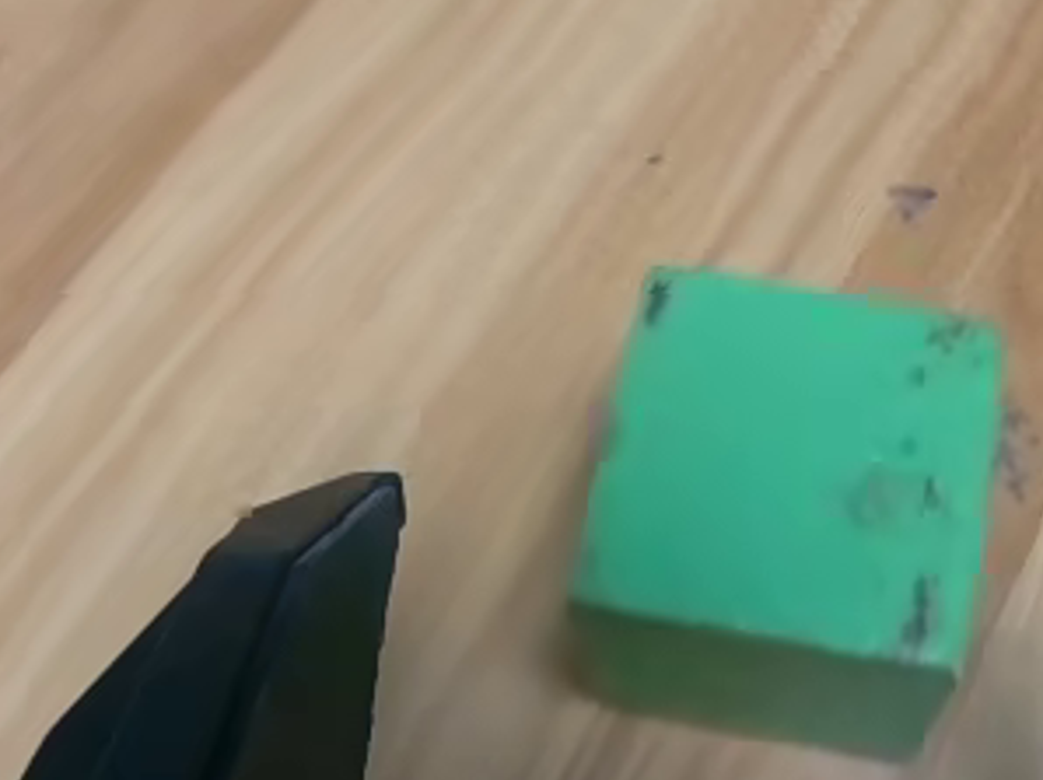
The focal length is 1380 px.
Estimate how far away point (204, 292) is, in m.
0.20
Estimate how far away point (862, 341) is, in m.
0.15
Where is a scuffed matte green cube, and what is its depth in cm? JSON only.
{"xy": [789, 494], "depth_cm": 13.9}
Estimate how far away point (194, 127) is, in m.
0.21
